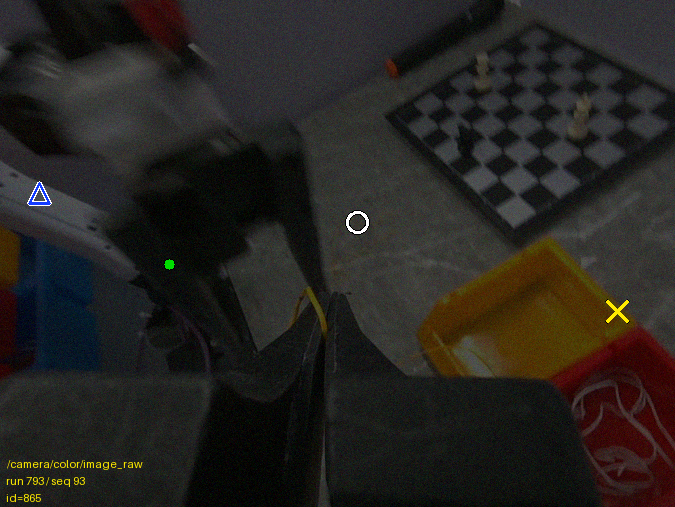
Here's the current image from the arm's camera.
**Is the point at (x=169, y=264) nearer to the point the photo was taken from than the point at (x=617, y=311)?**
yes

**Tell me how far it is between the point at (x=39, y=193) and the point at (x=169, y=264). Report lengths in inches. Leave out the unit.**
13.1

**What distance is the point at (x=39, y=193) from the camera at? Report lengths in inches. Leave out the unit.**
17.2

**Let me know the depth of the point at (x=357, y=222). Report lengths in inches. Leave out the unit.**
24.8

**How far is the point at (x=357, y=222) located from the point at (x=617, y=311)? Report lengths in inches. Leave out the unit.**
13.9

